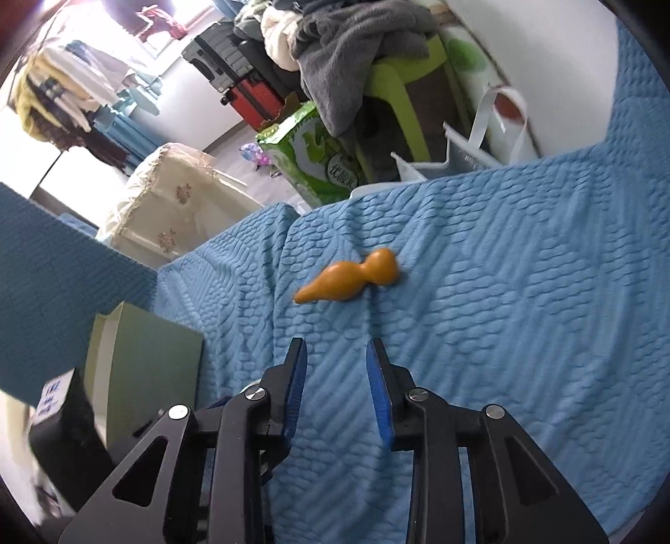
**What's the range from the camera to the gourd?**
Estimated at 0.189 metres.

